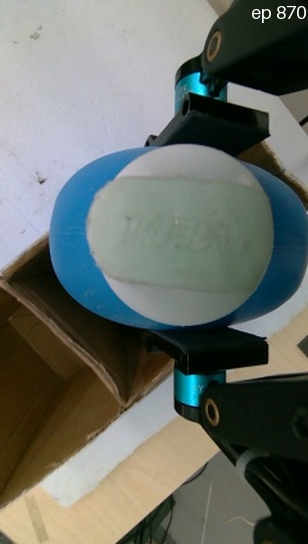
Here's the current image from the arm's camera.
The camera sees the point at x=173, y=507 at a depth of 107.2 centimeters.
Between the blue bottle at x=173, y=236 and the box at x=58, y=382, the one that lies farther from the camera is the box.
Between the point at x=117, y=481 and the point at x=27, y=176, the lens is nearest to the point at x=27, y=176.
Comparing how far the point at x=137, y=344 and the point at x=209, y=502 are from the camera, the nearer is the point at x=137, y=344.
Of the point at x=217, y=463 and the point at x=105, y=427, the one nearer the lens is the point at x=105, y=427.
